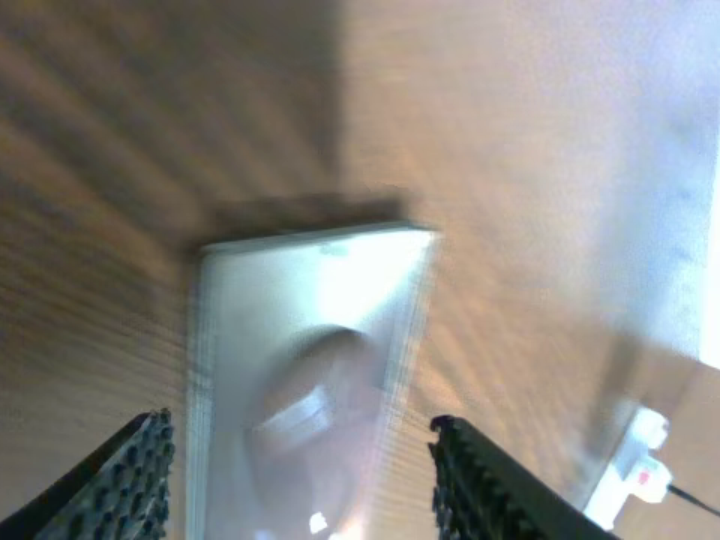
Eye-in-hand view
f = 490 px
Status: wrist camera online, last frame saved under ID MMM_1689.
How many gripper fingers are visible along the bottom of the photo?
Two fingers
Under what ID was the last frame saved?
MMM_1689
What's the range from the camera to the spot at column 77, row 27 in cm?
8.1 cm
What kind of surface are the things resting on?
They are resting on a brown surface with a wood-grain look.
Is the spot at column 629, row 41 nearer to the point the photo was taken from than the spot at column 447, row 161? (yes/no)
no
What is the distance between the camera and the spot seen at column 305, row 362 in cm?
15.2 cm
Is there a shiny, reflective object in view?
Yes, there is a flat object with bright reflections on it.
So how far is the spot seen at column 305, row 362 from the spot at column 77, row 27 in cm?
10.6 cm
